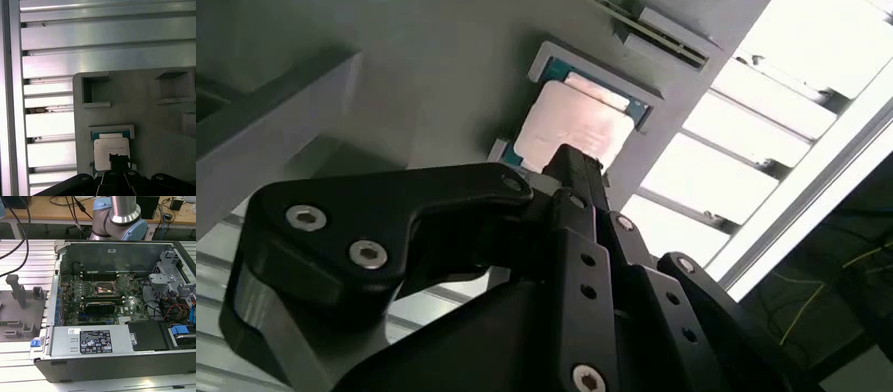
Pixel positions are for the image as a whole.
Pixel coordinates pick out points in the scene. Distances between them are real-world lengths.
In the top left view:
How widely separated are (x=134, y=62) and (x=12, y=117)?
18.2cm

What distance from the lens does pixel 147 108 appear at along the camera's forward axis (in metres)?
0.207

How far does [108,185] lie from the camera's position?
0.093 m

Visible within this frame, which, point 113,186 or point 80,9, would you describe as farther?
point 80,9

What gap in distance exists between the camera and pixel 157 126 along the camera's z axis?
0.206 m

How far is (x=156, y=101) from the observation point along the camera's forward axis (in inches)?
8.08

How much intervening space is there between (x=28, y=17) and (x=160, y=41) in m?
0.187

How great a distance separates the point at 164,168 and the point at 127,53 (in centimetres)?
16.1

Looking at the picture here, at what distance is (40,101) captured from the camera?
22.4cm

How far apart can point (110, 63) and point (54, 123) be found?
0.110 m

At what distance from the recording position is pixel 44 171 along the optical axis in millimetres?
220

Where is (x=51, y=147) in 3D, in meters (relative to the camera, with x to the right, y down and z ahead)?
(-0.062, 0.067, 0.219)

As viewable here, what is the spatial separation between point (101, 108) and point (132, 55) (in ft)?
0.274

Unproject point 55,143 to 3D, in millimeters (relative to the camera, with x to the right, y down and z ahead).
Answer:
(-57, 61, 219)

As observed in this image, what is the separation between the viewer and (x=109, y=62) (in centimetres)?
22.0

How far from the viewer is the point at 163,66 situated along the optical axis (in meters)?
0.215

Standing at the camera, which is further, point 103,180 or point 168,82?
point 168,82

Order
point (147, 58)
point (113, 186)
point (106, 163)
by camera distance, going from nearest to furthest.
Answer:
point (113, 186), point (106, 163), point (147, 58)

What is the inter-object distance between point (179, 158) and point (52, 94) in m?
0.188

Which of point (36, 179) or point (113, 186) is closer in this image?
point (113, 186)

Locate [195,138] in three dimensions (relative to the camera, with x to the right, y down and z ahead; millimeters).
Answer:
(114, 47, 180)

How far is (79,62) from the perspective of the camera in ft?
0.729

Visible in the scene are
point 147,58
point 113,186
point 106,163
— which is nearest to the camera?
point 113,186
